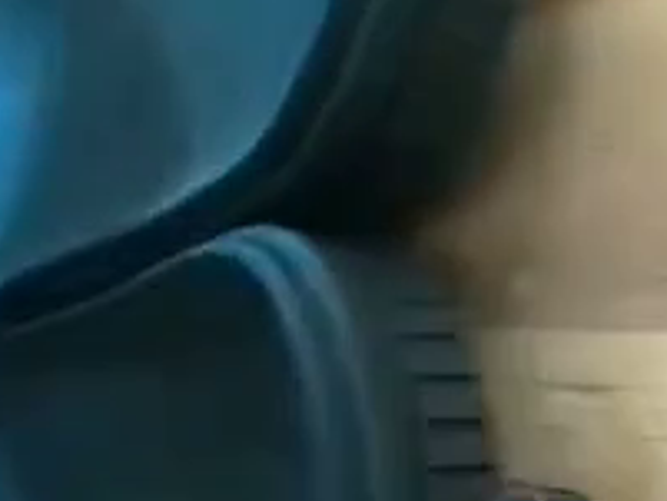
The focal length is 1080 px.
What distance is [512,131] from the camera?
0.142 meters

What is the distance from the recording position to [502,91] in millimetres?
145

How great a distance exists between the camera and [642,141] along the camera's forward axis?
0.414ft

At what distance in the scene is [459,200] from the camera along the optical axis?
0.147 metres

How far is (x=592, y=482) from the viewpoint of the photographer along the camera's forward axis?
0.402 feet

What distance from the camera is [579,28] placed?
0.137m

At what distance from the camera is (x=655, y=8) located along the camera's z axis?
0.128m

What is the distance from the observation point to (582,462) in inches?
4.87

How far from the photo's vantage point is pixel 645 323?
0.121 metres
